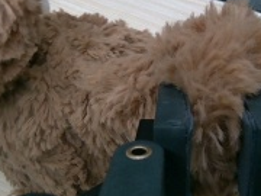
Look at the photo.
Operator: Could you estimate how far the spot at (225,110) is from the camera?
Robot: Roughly 0.087 metres
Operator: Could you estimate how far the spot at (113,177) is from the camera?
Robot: Roughly 0.065 metres
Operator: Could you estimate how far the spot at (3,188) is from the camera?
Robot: Roughly 0.313 metres
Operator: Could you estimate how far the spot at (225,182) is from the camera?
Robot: Roughly 0.092 metres
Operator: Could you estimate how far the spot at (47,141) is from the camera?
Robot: Roughly 0.180 metres
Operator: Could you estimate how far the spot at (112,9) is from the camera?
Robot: Roughly 0.436 metres
